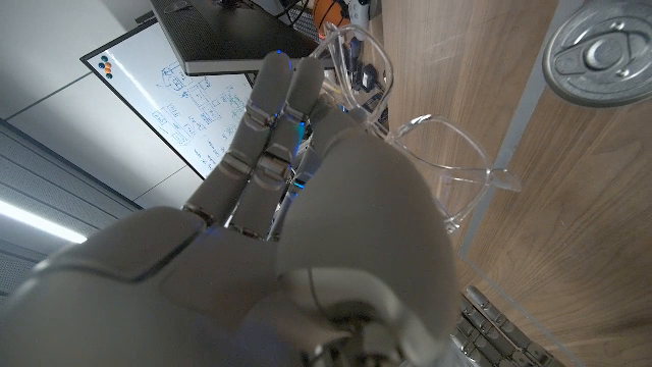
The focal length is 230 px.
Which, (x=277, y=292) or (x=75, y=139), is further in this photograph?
(x=75, y=139)

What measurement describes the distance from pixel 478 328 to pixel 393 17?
480mm

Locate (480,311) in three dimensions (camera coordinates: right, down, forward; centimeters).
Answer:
(23.5, 16.8, 33.5)

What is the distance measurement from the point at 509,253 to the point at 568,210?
188 millimetres

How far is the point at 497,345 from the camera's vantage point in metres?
0.318

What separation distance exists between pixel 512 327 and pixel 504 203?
0.196 metres

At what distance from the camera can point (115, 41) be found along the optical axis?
1.326 m

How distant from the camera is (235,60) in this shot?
18.25 inches

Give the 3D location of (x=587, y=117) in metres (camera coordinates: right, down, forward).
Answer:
(0.293, -0.073, 0.249)

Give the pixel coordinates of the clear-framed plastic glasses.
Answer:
(438,167)

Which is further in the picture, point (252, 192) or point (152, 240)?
point (252, 192)

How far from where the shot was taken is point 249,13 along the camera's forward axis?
648mm

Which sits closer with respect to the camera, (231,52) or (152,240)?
(152,240)

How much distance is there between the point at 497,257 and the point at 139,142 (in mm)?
2453

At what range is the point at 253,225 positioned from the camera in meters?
0.098

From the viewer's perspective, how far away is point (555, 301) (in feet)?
1.438

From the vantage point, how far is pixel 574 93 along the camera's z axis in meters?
0.168

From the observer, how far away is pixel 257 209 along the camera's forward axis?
99 millimetres
